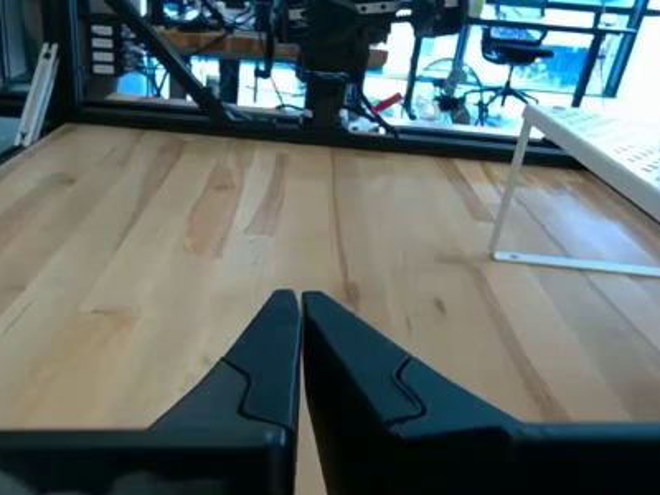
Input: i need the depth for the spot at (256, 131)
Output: 73.2 centimeters
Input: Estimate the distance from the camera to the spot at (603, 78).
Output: 343.9 centimeters
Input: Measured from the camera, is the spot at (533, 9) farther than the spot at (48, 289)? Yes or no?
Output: Yes
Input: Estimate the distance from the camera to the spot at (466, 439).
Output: 4.4 centimeters
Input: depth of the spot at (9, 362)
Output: 30.0 centimeters
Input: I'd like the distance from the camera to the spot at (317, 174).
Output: 64.0 centimeters
